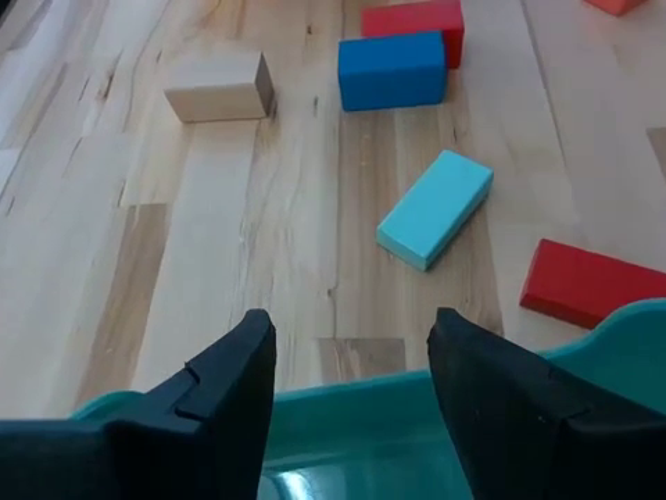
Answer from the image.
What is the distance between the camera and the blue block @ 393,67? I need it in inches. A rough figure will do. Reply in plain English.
About 10 inches from the camera.

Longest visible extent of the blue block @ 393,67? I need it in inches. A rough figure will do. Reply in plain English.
My estimate is 2 inches.

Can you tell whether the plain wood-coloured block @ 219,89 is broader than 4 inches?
no

